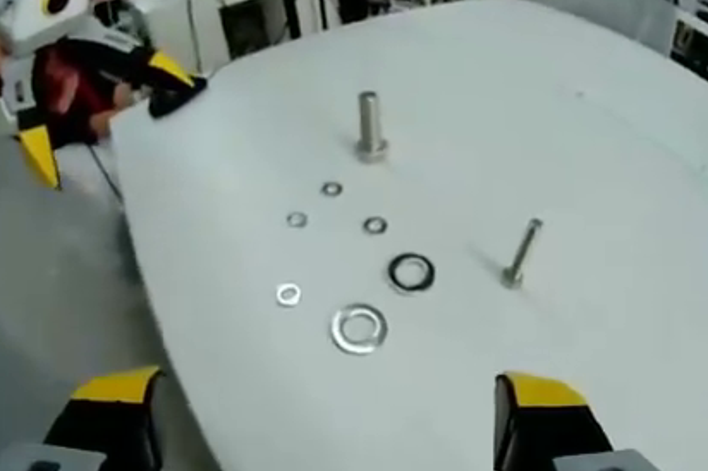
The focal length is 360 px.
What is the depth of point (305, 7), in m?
2.13
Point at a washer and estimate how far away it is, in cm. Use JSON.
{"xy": [366, 313], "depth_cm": 23.7}
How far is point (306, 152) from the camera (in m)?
0.38
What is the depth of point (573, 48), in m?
0.54
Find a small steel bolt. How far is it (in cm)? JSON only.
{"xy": [372, 146], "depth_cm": 33.9}
